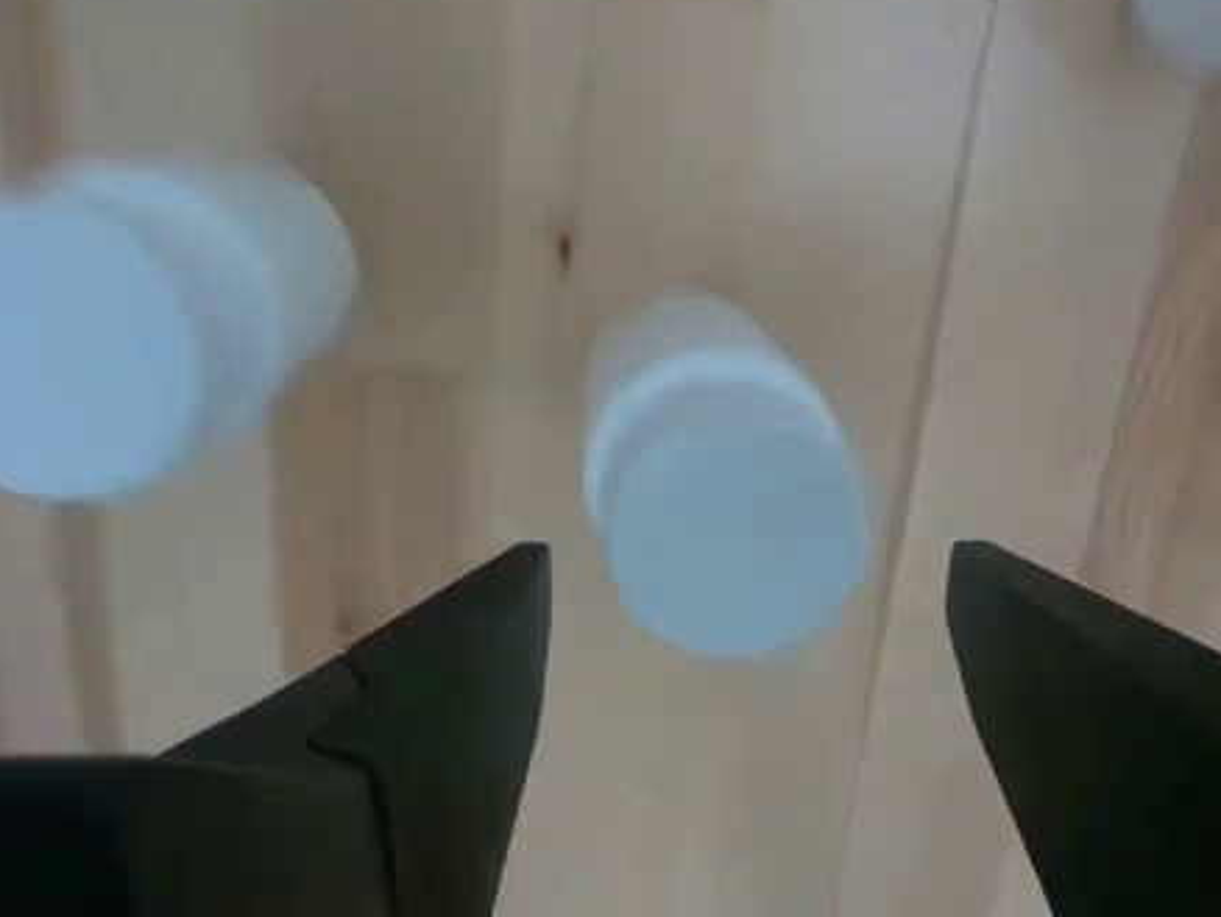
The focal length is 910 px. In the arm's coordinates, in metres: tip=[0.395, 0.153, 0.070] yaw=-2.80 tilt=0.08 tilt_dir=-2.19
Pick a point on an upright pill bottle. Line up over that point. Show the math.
Upright pill bottle: at (723, 483)
Spot straight below the gripper: (744, 540)
Error right in the image ≈ -0.003 m
Error up in the image ≈ 0.009 m
Image right, in the arm's axes = (cos(yaw), sin(yaw)) = (cos(-2.80), sin(-2.80)) = (-0.942, -0.335)
Image up, in the arm's axes = (-sin(yaw), cos(yaw)) = (0.335, -0.942)
Move = error right × image right + error up × image up = -0.003 × (-0.942, -0.335) + 0.009 × (0.335, -0.942) = (0.006, -0.007) m
Target = tip + move = (0.395, 0.153) + (0.006, -0.007) = (0.401, 0.146) m
Length of the move = √(0.006² + (-0.007)²) = 0.009 m
Lined up to begin with (within 0.02 m)? 0.009 < 0.02, so yes
